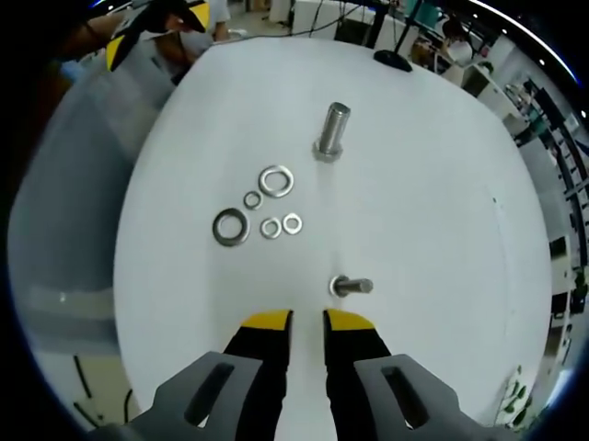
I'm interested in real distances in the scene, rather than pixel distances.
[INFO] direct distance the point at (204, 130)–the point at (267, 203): 13 cm
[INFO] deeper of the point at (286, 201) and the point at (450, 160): The point at (450, 160)
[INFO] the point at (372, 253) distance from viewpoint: 17 cm
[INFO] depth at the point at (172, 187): 18 cm
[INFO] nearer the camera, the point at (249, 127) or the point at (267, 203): The point at (267, 203)
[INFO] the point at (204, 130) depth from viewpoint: 20 cm
